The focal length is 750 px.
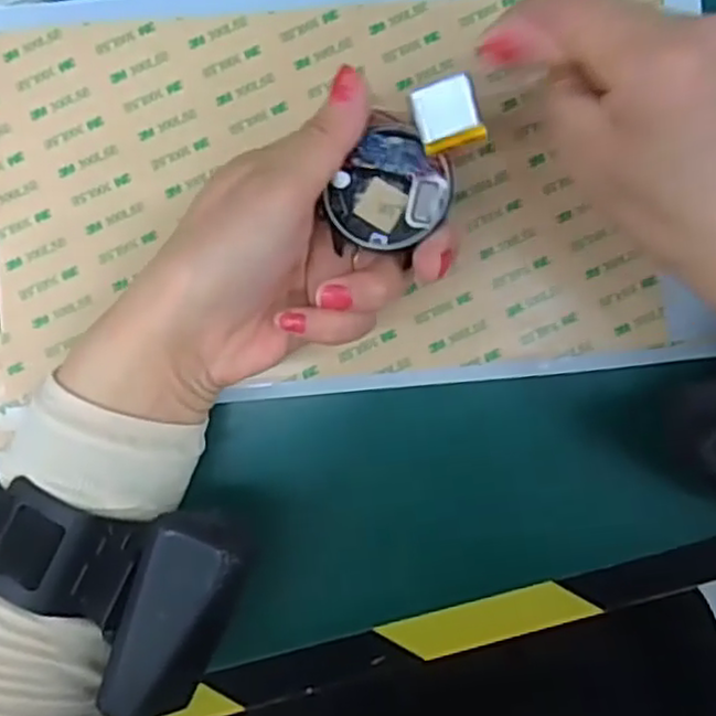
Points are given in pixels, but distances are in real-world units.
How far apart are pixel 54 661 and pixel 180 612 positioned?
0.05 metres

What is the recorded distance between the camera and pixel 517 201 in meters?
0.31

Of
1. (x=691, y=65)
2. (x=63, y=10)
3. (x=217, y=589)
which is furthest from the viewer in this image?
(x=63, y=10)

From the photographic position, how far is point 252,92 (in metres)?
0.30

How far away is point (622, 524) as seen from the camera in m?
0.32

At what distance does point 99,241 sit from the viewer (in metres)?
0.30

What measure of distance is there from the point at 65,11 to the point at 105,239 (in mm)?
96

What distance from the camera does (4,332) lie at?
0.30 metres

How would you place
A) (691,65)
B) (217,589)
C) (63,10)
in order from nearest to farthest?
(691,65) < (217,589) < (63,10)

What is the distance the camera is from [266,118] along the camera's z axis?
1.005ft

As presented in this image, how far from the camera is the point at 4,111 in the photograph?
0.986 feet

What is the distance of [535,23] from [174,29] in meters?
0.15

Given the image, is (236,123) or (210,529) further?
(236,123)

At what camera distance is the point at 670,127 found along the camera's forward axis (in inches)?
8.84

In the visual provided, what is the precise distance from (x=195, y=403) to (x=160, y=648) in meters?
0.08

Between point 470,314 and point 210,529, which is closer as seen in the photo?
point 210,529

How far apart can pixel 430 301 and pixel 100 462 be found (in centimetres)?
14.3

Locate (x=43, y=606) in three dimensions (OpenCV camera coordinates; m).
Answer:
(-0.102, 0.080, 0.249)

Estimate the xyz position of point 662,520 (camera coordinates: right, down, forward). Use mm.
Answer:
(125, 66, 319)

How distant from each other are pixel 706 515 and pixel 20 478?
0.864 feet

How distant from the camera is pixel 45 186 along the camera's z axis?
30.4 centimetres

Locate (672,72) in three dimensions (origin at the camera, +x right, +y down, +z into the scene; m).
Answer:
(0.092, -0.084, 0.217)
